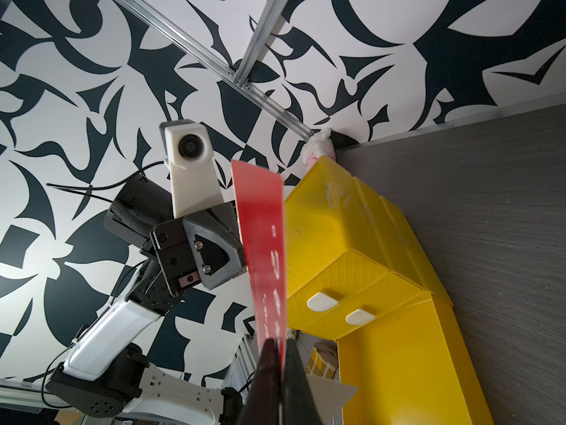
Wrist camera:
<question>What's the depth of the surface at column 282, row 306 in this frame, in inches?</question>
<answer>3.2</answer>
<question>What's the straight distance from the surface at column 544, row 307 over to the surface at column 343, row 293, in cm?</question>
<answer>22.9</answer>
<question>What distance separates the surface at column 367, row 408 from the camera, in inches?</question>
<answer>15.4</answer>
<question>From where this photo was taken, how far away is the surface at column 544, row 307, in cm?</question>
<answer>27.4</answer>
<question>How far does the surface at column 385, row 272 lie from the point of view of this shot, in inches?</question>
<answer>11.5</answer>
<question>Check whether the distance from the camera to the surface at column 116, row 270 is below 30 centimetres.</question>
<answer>No</answer>
